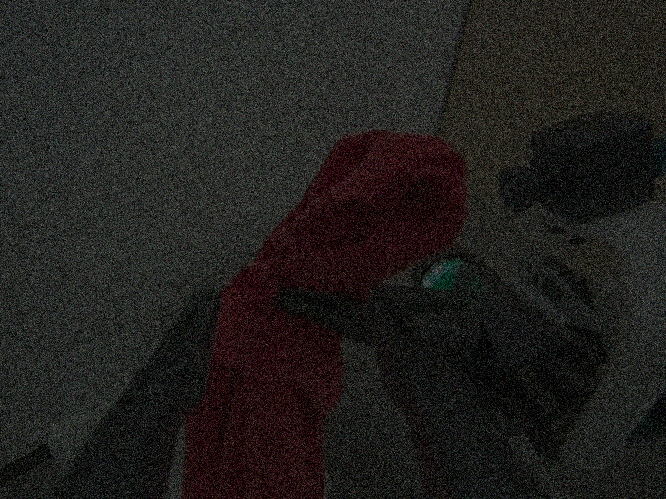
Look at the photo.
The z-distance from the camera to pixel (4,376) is 0.473 meters.
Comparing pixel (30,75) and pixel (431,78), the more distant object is pixel (431,78).
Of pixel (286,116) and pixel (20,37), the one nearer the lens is pixel (20,37).
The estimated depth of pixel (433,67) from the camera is 1.454 meters.
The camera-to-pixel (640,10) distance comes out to 1.183 meters.
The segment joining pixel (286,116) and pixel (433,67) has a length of 0.865 meters.
